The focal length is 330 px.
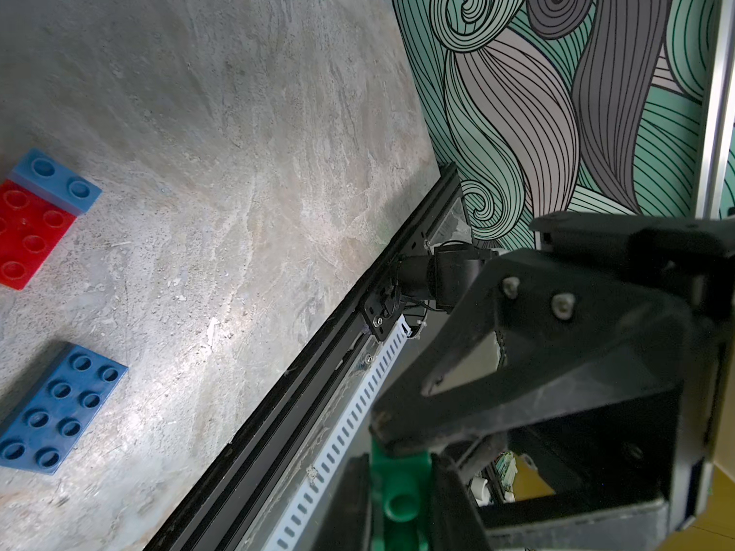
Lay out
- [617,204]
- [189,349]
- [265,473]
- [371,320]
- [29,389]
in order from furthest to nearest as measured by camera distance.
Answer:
1. [617,204]
2. [371,320]
3. [265,473]
4. [189,349]
5. [29,389]

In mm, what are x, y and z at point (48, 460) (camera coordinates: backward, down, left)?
(-203, 100, 183)

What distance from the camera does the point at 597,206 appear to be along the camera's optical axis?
1.878ft

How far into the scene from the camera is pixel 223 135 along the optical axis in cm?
30.4

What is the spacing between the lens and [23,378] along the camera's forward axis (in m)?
0.211

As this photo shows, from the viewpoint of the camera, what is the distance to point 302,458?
0.352 metres

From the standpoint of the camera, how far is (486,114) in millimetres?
585

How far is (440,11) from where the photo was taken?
1.754 feet

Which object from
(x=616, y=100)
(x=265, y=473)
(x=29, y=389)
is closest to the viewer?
(x=29, y=389)

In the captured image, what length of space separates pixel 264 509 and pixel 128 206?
275 mm

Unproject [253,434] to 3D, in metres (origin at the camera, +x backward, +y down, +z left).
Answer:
(-0.316, 0.141, 0.105)

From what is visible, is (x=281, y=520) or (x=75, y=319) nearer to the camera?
(x=75, y=319)

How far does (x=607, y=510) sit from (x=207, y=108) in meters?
0.352

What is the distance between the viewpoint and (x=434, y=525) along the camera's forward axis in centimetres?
7.1

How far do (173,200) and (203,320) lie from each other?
92 mm

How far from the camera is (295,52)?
0.364 metres

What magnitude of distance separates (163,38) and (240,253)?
0.532ft

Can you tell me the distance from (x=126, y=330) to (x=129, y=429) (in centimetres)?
6.6

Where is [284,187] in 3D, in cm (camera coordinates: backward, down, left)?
(-35.0, -8.4, 8.4)

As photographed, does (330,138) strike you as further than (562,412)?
Yes

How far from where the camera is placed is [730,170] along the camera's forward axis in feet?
1.476

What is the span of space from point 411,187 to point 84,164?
0.404 meters

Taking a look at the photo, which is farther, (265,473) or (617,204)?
(617,204)
